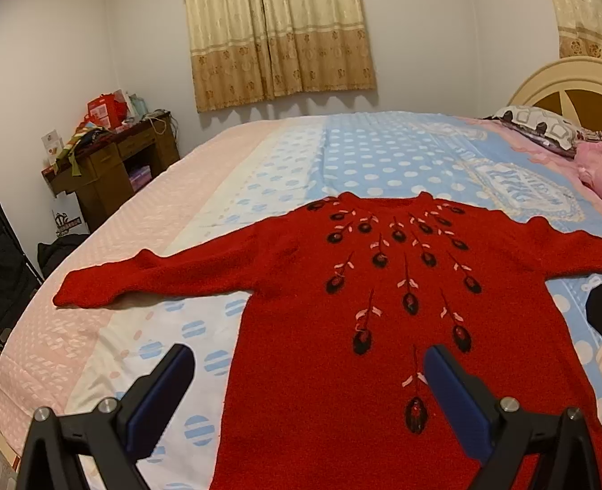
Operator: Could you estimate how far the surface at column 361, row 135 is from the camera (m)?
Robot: 0.909 m
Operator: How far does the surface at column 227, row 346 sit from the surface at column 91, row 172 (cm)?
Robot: 181.6 cm
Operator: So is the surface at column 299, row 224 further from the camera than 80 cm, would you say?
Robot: No
